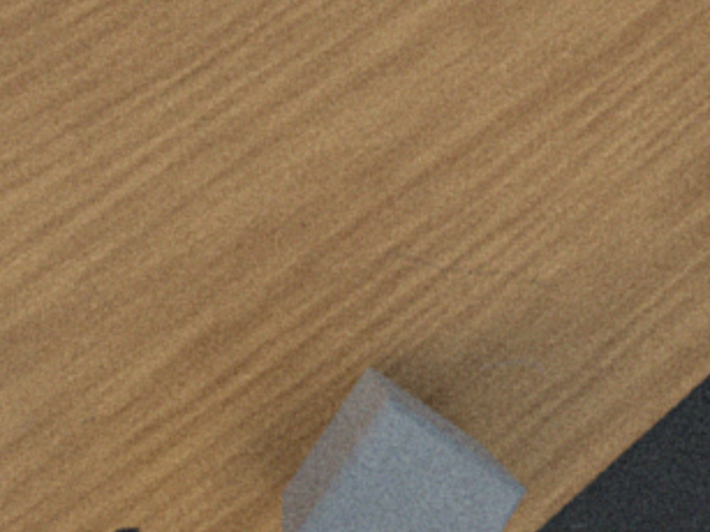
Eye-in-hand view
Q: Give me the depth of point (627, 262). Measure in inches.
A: 5.9 in
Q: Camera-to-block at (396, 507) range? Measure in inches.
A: 4.6 in
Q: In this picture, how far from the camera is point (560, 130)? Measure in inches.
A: 5.8 in
